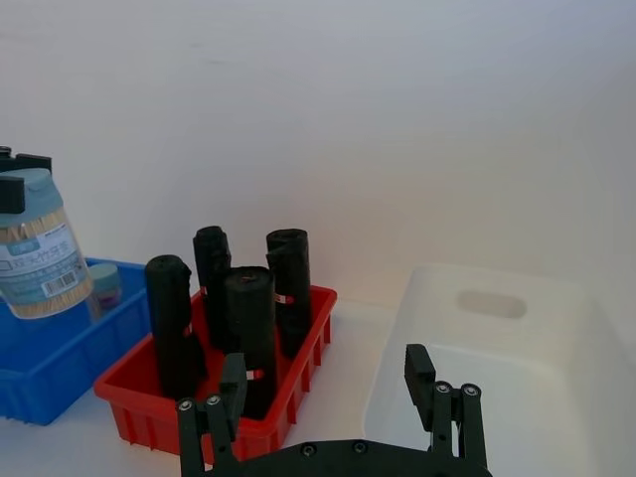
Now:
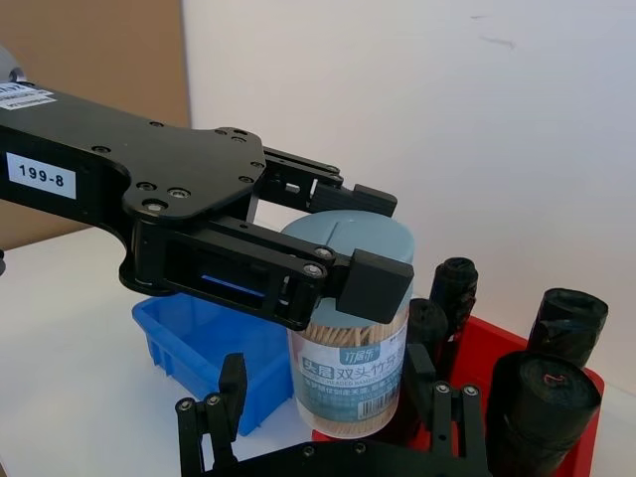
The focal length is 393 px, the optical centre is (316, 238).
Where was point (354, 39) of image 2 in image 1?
[110, 70]
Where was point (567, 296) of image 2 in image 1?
[282, 233]
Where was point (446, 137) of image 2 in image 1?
[204, 141]
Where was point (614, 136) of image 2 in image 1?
[308, 121]
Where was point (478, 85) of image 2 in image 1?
[214, 97]
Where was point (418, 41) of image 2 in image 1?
[162, 67]
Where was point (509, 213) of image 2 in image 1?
[264, 192]
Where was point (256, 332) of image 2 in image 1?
[62, 344]
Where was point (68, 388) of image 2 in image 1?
out of view
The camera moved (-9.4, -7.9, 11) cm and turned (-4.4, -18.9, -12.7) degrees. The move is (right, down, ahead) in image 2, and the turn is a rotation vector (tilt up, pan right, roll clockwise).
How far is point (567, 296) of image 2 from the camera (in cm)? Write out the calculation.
Match in image 1: (282, 233)
Lens distortion: small
Corrected for the turn = (282, 233) rotated by (4.4, 18.9, 12.7) degrees = (418, 209)
Disparity in x = 418 - 567 = -149 px
Pixels from centre = 418 - 316 = 102 px
Depth = (focal length * move right - pixels from centre * move ahead) / disparity = (393 * (-9.4) - 102 * 11) / (-149) = (-3694.2 - 1122) / (-149) = -4816.2 / (-149) = 32.3 cm
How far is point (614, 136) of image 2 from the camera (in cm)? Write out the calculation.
Match in image 1: (308, 121)
Lens distortion: small
Corrected for the turn = (308, 121) rotated by (4.4, 18.9, 12.7) degrees = (475, 95)
Disparity in x = 475 - 614 = -139 px
Pixels from centre = 475 - 316 = 159 px
Depth = (focal length * move right - pixels from centre * move ahead) / disparity = (393 * (-9.4) - 159 * 11) / (-139) = (-3694.2 - 1749) / (-139) = -5443.2 / (-139) = 39.2 cm
